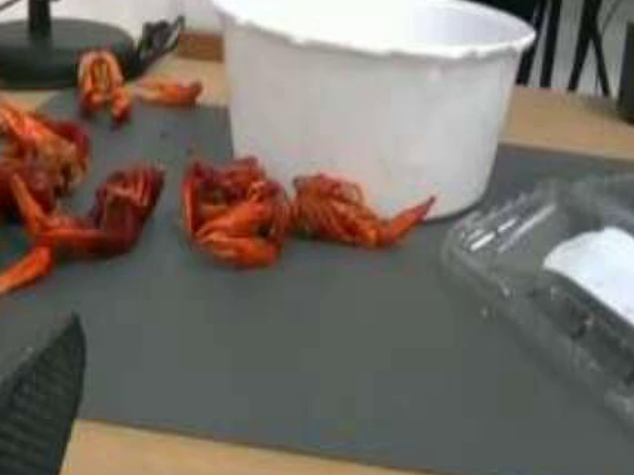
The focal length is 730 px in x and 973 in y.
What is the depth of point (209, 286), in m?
0.378
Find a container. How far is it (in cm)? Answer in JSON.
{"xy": [372, 83], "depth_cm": 41.8}
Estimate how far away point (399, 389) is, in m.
0.319
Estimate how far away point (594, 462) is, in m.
0.290
